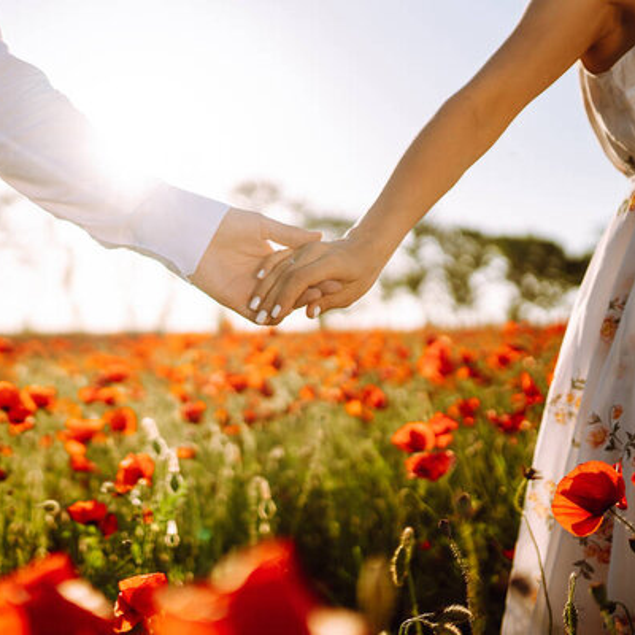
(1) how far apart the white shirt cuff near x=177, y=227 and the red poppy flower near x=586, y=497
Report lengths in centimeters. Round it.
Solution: 49
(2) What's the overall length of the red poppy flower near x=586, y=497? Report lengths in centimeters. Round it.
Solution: 7
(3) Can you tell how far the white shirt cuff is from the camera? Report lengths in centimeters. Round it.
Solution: 116
